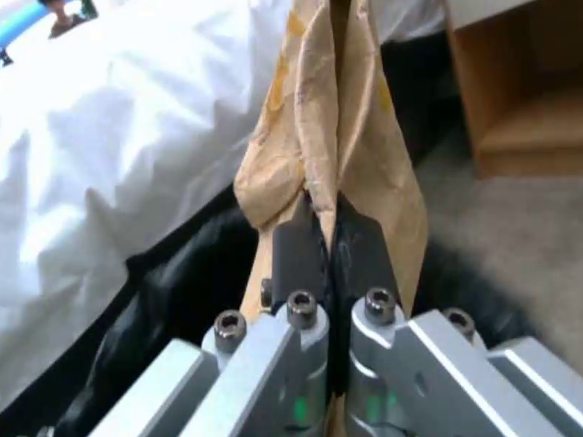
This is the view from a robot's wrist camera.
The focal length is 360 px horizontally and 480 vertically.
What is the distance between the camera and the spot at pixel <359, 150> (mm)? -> Close to 140 mm.
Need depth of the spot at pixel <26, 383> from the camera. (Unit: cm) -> I'd say 43.1 cm.
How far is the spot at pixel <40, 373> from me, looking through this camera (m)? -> Its depth is about 0.438 m.
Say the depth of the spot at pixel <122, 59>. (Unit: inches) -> Roughly 18.4 in from the viewpoint.
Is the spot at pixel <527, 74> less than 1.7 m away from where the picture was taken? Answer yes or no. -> Yes
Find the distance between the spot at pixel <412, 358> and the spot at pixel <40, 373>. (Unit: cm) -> The distance is about 50.7 cm.
